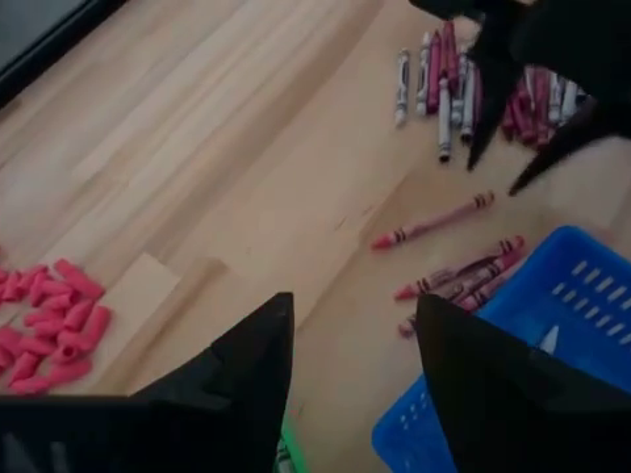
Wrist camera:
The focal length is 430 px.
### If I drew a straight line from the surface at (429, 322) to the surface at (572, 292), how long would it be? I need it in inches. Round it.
about 7 in

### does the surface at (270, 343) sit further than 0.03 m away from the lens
yes

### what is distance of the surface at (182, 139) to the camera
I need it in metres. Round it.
about 0.37 m

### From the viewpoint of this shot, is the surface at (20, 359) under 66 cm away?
yes

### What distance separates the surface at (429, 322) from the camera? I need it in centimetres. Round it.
about 10 cm

